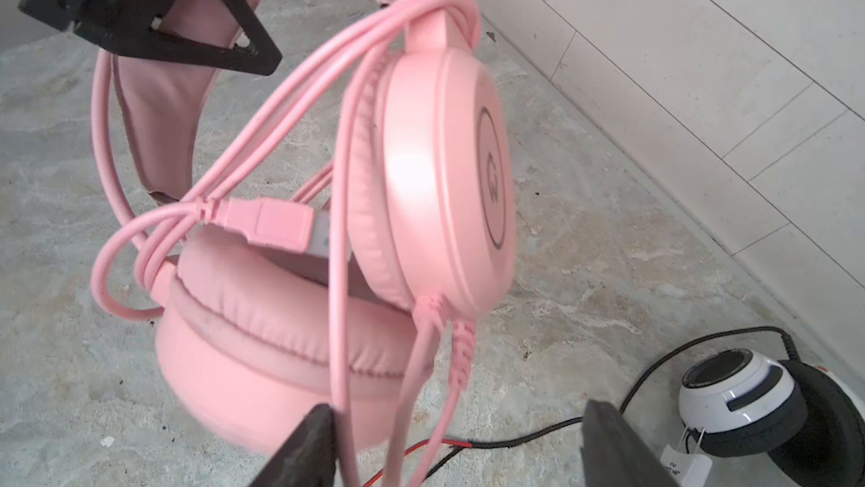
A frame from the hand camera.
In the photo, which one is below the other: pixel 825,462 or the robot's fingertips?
pixel 825,462
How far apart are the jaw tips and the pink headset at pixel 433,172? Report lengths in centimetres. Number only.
5.7
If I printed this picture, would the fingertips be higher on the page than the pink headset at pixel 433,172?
no
